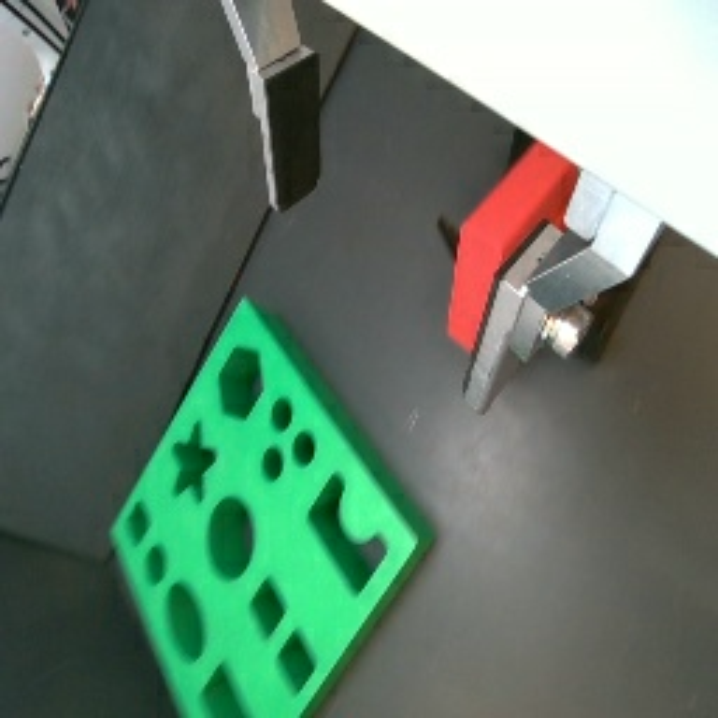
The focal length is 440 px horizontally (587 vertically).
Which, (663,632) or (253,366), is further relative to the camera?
(253,366)

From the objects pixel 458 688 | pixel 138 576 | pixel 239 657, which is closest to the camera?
pixel 458 688

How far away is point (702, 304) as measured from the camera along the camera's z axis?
29.7cm

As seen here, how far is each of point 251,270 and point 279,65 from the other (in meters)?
0.347

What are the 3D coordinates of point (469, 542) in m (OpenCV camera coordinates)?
(0.093, 0.105, 0.340)

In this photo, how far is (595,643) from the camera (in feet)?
0.969

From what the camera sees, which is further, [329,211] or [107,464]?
[107,464]

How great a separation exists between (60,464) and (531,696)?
1.572 ft

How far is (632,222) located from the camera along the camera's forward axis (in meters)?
0.080

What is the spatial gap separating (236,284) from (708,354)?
0.416 meters

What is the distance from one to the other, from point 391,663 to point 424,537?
8.9 cm

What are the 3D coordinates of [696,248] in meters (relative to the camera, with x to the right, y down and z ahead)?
(0.241, -0.059, 0.303)

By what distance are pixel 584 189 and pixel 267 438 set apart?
12.59 inches

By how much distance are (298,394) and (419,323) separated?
114 millimetres

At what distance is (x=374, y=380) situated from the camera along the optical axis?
395 mm

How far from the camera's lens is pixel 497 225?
224 mm

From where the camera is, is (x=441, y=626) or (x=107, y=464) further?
(x=107, y=464)

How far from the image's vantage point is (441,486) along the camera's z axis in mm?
356

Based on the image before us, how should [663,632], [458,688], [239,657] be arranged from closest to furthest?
[663,632] → [458,688] → [239,657]

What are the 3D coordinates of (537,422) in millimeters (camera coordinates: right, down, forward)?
(141, 34, 332)

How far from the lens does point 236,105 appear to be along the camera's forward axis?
1.443 ft

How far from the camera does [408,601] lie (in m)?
0.354

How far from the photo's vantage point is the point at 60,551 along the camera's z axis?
487 millimetres
